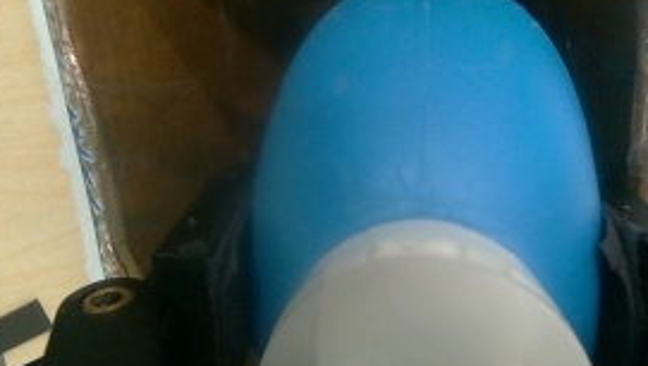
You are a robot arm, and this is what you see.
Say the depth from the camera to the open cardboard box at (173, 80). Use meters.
0.128 meters.

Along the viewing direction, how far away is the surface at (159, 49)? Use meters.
0.124 meters.

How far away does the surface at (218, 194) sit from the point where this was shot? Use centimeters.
9.3 centimeters.

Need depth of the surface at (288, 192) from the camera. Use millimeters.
78 millimeters.

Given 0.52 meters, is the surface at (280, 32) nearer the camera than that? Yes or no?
Yes.

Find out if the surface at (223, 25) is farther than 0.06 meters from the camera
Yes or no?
Yes.

